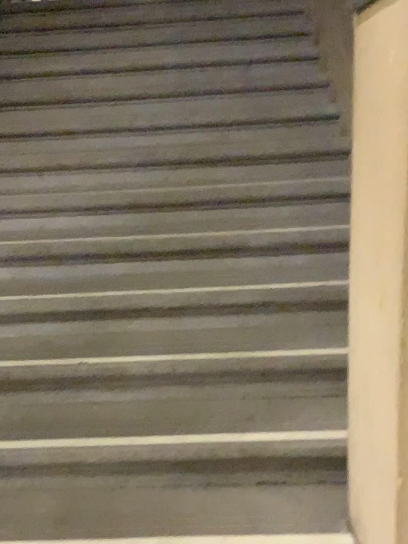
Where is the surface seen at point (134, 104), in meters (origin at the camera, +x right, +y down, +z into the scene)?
(-0.38, -0.90, 4.13)

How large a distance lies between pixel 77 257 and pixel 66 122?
1212 mm

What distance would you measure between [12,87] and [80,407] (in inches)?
101

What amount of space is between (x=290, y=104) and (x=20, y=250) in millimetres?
1770

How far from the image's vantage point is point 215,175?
3.54 meters

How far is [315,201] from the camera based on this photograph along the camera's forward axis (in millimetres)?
3342

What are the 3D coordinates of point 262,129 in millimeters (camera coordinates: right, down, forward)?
(291, -717, 3906)

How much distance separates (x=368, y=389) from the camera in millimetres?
1628

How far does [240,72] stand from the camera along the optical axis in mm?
4390

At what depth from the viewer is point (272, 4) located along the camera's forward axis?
5.03 m

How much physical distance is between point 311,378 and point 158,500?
69cm

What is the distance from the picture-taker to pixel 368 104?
5.05 feet

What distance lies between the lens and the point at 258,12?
4960 mm

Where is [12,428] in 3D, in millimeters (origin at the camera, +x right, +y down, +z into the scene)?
(-609, 498, 2342)

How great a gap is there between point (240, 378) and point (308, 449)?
39cm

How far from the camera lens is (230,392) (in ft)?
8.05

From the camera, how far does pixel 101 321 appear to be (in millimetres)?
2738
